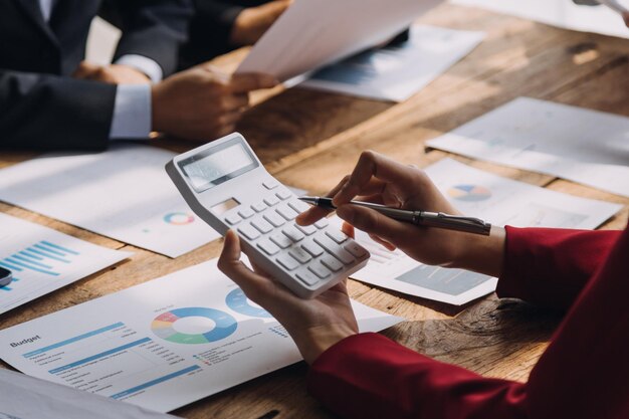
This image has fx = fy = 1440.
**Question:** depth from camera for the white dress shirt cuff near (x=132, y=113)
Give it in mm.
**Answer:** roughly 1491 millimetres

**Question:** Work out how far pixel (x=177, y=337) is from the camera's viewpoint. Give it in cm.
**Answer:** roughly 109.5 centimetres

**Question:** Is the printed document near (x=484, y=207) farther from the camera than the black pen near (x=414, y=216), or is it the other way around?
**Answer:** the printed document

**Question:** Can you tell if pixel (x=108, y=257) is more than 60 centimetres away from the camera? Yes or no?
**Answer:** yes

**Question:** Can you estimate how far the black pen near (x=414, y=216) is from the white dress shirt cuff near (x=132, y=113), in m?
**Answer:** roughly 0.467 metres

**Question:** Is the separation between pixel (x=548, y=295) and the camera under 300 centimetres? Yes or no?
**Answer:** yes

